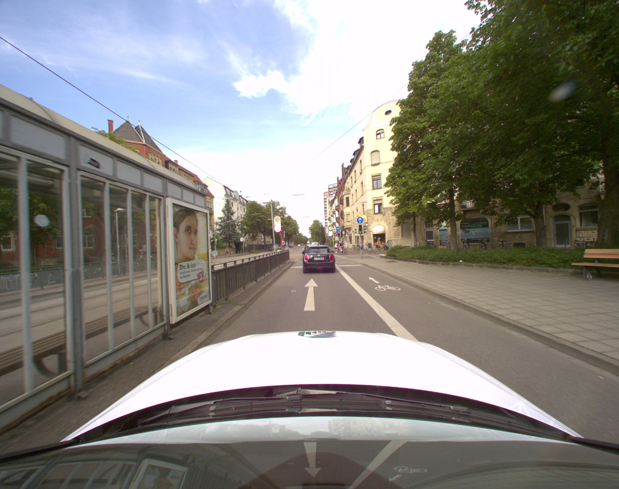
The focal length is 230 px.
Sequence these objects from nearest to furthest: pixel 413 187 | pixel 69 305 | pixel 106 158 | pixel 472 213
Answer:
pixel 69 305
pixel 106 158
pixel 413 187
pixel 472 213

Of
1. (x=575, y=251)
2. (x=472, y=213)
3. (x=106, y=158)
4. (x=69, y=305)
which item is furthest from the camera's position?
(x=472, y=213)

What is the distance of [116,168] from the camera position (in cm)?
260

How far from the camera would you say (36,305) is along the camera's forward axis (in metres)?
1.82

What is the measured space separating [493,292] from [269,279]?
700 cm

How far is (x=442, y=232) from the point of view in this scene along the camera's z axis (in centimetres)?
2823

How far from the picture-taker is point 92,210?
2.32m

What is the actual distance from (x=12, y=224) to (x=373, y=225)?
109 feet

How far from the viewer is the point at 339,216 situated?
69.2 m

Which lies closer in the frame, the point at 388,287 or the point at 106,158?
the point at 106,158

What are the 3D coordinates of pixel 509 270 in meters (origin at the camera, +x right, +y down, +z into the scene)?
(7.19, 1.01, 8.49)

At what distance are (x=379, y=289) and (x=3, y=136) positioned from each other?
7444 mm

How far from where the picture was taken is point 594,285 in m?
5.75

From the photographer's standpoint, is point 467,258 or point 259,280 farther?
point 467,258

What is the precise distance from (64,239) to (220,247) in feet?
149

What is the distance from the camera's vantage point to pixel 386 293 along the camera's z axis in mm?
6725

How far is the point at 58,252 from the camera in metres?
2.00

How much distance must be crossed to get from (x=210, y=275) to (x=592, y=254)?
10.3 meters

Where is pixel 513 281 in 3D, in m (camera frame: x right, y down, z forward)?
(5.91, 1.12, 6.87)

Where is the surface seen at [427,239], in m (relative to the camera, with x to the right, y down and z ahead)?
(14.40, -0.52, 29.37)

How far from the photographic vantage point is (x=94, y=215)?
7.84 feet

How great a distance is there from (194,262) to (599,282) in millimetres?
9666

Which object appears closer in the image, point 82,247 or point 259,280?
point 82,247
